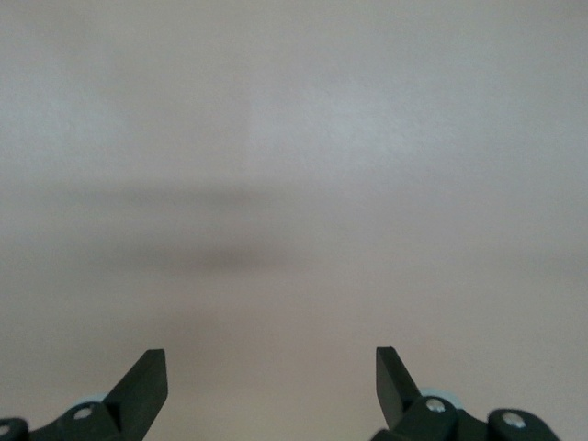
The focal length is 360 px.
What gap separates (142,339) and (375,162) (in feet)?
1.526

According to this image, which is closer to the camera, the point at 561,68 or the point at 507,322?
the point at 561,68

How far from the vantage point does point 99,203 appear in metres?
0.538

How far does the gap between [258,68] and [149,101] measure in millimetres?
165

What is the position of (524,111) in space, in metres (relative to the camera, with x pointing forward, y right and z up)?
(0.508, 0.329, 0.159)

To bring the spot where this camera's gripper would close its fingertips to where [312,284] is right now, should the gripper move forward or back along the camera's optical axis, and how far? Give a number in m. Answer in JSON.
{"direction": "forward", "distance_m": 0.395}

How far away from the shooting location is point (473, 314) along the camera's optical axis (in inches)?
22.26

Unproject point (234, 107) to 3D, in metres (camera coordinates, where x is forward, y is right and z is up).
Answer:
(0.510, -0.088, 0.165)

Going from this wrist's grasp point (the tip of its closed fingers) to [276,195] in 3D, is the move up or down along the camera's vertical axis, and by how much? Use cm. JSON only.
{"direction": "up", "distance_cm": 10.0}

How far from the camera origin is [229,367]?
58.6cm

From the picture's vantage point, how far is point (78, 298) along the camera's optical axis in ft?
1.857

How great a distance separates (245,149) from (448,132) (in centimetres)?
29.7

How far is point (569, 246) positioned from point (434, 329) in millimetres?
242

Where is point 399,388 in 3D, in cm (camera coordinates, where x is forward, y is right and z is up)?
(11.5, 3.4, -5.4)

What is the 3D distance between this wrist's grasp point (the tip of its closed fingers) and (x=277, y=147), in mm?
394

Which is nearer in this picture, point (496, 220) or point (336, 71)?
point (336, 71)

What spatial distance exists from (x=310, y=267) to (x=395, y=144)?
0.733 feet

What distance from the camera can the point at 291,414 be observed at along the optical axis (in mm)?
601

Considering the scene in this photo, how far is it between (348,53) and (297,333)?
42.9 centimetres

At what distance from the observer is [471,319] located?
567mm

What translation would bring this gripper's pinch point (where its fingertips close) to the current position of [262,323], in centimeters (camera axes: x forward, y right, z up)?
(40.8, -4.4, -10.4)

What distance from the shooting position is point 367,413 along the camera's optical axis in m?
0.600

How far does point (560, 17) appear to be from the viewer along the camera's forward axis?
19.07 inches

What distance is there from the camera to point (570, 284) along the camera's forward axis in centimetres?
55.5
